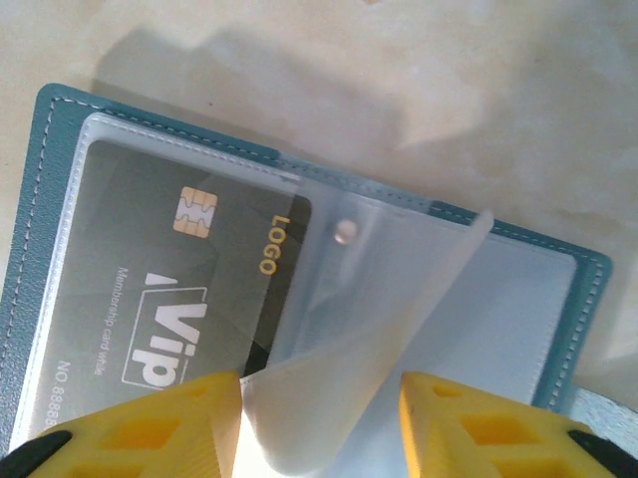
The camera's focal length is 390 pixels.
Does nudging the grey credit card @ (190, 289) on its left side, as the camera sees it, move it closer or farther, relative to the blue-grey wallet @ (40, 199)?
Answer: Farther.
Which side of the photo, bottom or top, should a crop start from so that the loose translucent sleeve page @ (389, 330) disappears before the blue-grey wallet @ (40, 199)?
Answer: Bottom.
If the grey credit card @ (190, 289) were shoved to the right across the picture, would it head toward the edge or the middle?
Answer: The middle.
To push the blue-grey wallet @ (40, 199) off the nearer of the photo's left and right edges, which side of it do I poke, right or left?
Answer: Right.
